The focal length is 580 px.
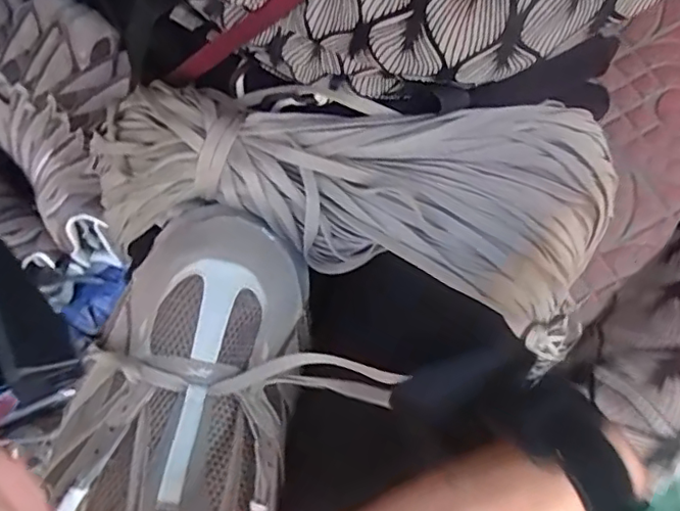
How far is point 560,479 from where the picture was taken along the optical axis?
8.18 inches

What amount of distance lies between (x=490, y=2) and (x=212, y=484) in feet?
0.836

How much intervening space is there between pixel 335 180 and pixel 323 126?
0.035m

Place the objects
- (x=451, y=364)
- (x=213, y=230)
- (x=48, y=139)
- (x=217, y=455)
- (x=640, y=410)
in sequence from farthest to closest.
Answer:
(x=48, y=139) → (x=213, y=230) → (x=217, y=455) → (x=451, y=364) → (x=640, y=410)

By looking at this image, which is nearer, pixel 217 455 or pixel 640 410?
pixel 640 410

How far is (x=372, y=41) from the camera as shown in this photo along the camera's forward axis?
0.254 m

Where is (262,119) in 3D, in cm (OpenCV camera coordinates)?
(-4.6, -8.2, 35.0)

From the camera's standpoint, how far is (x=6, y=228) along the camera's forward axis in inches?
28.71

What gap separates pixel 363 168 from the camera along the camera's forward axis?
0.342 metres

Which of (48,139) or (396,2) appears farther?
(48,139)

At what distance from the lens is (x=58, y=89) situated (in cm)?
76.7

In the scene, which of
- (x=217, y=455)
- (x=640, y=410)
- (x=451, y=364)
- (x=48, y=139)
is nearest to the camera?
(x=640, y=410)

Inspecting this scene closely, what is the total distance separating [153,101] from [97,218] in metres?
0.391

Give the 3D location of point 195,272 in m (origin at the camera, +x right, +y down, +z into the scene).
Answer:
(-0.081, 0.009, 0.324)

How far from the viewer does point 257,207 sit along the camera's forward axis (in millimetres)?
350

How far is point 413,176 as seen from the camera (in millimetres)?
341

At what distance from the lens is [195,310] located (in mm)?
322

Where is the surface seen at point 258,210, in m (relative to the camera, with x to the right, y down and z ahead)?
(-0.049, -0.027, 0.351)

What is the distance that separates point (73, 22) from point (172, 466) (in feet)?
2.379

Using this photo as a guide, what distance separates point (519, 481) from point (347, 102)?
0.233 meters

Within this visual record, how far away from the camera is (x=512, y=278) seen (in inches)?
13.90

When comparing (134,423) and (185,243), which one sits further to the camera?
(185,243)

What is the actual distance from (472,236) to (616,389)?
0.141m
